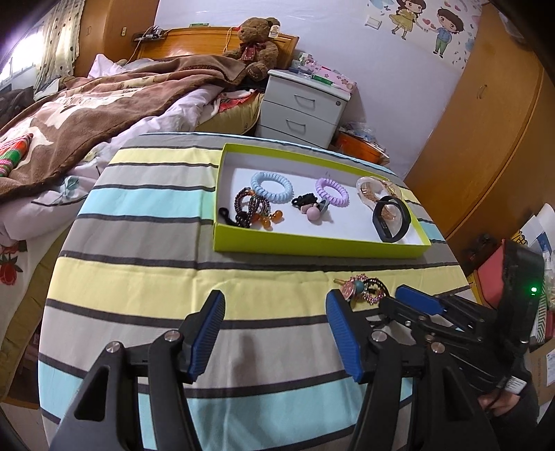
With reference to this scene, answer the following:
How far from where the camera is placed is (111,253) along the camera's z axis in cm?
15.2

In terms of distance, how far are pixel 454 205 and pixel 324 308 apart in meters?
0.877

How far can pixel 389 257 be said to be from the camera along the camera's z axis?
23.8 centimetres

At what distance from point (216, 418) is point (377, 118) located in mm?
1548

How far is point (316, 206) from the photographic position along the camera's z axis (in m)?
0.242

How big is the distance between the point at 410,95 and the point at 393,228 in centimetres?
130.6

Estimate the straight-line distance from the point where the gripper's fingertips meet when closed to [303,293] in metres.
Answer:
0.059

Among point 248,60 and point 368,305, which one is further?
point 248,60

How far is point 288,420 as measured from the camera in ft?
0.359

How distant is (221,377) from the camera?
121mm

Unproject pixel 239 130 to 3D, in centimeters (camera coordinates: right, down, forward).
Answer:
(-16.0, -50.2, 89.0)

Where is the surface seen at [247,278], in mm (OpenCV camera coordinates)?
(-23, 33, 177)

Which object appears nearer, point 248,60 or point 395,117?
point 248,60

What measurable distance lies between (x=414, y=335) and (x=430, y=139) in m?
1.453

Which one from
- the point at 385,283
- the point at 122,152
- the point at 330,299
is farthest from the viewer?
the point at 122,152

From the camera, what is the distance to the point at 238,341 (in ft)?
0.464

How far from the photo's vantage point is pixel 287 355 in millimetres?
143

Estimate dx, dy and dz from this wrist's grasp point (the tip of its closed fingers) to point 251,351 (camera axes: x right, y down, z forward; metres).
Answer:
(-0.016, 0.047, 0.009)

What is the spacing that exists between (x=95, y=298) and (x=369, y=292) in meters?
0.255

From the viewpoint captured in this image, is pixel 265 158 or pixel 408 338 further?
pixel 265 158

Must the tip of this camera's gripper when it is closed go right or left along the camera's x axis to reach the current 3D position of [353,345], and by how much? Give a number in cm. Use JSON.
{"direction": "right", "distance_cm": 3.2}

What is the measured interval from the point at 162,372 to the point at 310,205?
0.713 feet

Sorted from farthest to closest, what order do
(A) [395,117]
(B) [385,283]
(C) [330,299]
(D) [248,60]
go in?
1. (A) [395,117]
2. (D) [248,60]
3. (B) [385,283]
4. (C) [330,299]

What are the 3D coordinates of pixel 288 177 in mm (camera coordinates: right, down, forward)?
(19, -85, 289)

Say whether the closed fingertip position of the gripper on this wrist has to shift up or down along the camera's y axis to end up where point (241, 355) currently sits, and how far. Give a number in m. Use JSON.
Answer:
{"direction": "down", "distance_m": 0.048}

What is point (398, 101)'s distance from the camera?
995 mm

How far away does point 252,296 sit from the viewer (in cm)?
16.9
